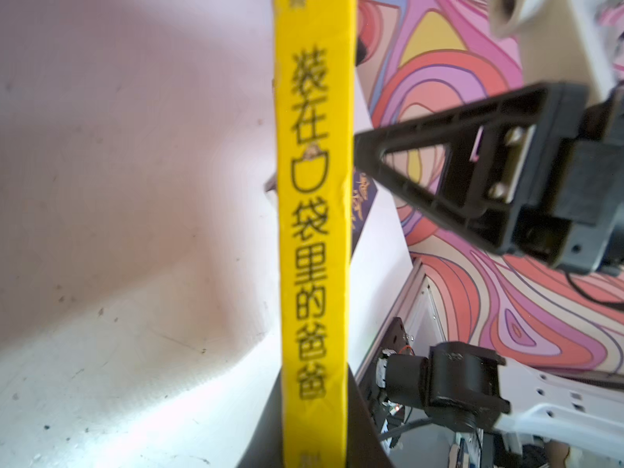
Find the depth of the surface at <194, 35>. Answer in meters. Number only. 0.239
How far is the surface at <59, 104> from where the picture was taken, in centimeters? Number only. 15.7
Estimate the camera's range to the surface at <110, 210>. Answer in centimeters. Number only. 17.0
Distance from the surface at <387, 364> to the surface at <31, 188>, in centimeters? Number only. 40.1
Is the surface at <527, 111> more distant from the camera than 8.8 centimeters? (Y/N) Y
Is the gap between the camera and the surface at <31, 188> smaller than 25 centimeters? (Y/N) Y
